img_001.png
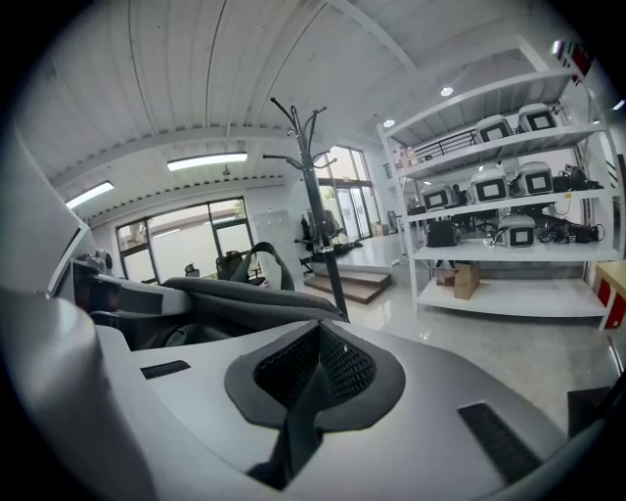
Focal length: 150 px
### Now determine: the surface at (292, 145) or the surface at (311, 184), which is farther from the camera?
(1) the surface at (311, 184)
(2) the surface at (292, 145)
(2)

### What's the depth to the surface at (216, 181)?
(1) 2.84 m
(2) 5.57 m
(1)

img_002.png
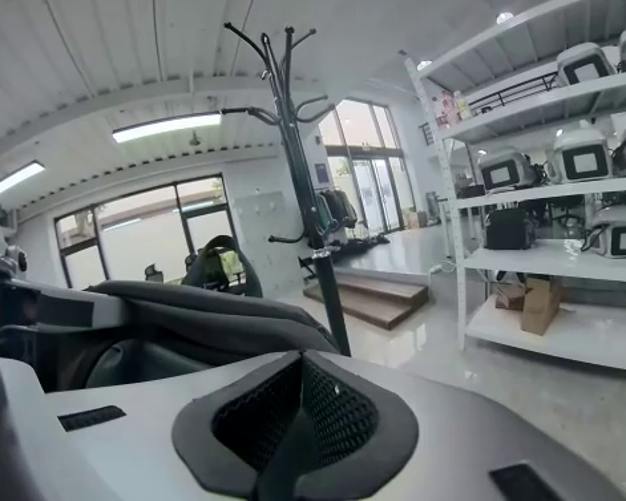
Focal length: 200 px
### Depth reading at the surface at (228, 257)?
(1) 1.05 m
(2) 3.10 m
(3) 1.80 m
(2)

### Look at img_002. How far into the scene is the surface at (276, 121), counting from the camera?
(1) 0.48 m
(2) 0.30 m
(1)

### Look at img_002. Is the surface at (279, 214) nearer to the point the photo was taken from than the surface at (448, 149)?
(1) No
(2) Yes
(1)

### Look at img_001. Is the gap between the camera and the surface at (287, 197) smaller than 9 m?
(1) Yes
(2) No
(1)

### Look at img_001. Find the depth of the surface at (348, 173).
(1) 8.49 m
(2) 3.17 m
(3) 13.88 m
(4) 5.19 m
(4)

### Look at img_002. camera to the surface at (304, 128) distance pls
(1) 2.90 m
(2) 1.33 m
(1)

